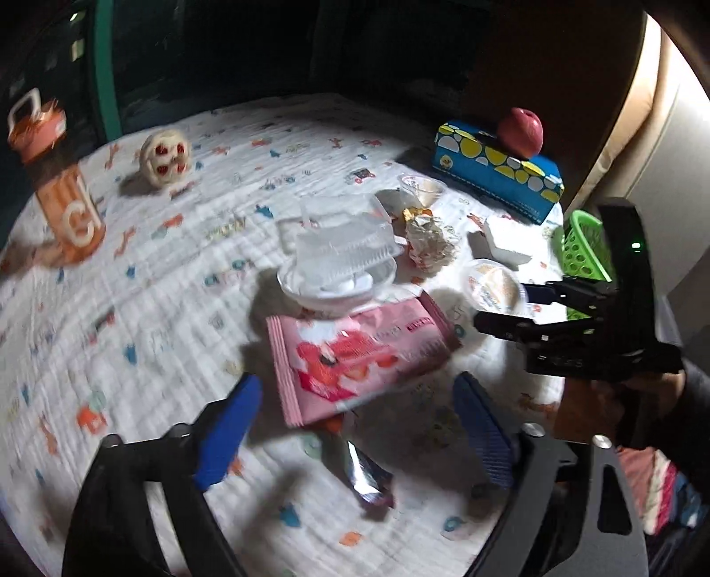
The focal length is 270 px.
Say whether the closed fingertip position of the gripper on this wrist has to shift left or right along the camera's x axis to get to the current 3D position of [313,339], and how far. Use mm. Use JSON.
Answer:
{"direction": "left", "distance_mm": 27}

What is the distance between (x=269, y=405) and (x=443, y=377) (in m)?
0.136

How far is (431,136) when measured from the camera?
534 millimetres

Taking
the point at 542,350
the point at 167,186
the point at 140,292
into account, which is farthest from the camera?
the point at 167,186

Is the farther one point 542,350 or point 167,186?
point 167,186

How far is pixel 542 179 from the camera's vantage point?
31.4 cm

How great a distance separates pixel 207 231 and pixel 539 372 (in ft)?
1.089

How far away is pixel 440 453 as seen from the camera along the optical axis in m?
0.170

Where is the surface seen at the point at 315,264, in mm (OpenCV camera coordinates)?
(-30, -29, 209)

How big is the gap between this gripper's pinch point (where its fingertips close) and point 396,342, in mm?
67

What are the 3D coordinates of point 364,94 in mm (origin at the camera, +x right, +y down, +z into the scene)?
(31, -622, 648)

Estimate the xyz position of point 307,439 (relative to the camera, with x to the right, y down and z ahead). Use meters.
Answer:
(-0.032, 0.094, 0.168)

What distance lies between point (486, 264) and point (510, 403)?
0.425ft

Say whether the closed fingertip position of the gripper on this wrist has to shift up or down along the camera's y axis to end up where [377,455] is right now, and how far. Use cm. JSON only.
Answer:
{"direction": "down", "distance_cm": 7.1}

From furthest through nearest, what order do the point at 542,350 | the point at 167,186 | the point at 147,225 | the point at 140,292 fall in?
the point at 167,186, the point at 147,225, the point at 140,292, the point at 542,350

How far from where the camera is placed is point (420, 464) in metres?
0.165

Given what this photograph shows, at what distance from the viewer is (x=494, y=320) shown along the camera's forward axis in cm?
18.8

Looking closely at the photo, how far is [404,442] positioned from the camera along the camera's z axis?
0.174 metres

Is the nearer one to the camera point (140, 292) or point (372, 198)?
point (140, 292)

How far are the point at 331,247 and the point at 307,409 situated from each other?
0.120 metres

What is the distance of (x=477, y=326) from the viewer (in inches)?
7.91

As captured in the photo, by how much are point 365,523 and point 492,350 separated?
180 mm

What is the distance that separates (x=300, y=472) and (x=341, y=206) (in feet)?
0.931

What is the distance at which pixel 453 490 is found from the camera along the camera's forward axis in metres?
0.152

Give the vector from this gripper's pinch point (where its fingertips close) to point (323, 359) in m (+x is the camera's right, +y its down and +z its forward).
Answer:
(-0.019, 0.002, 0.039)

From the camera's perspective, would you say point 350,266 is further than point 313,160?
No

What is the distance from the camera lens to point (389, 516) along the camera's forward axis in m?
0.140
